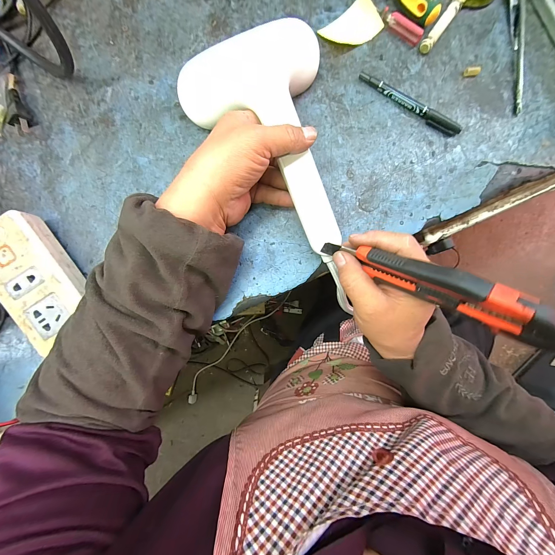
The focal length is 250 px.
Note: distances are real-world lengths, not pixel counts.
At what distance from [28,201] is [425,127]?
488 millimetres

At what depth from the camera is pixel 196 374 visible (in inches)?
42.35

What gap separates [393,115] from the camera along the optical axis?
0.305 m

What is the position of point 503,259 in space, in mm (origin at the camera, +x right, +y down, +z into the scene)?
(1043, -81, 1147)

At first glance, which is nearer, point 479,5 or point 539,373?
point 479,5

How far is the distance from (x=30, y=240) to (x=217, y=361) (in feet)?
2.992

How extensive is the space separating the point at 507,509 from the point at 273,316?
0.940 m

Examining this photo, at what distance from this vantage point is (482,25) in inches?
12.27

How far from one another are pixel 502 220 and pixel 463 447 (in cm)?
131.8

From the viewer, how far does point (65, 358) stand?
0.670 feet

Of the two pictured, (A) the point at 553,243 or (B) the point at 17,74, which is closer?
(B) the point at 17,74

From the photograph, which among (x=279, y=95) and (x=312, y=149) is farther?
(x=312, y=149)

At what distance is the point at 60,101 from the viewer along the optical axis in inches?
11.95

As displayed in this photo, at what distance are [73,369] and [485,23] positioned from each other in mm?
590

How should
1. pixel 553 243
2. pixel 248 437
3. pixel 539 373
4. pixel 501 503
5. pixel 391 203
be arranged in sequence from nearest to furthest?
pixel 501 503, pixel 248 437, pixel 391 203, pixel 539 373, pixel 553 243

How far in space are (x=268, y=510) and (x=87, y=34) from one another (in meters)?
0.536

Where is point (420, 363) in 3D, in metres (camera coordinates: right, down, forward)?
(0.137, 0.082, 0.239)

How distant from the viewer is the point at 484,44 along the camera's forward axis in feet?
1.019

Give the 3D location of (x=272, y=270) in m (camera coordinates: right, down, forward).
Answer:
(-0.006, -0.009, 0.293)

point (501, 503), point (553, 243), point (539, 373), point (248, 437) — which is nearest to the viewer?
point (501, 503)

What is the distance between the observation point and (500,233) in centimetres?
112.3

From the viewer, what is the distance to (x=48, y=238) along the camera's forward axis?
0.272 m

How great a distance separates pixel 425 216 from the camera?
29.9 centimetres
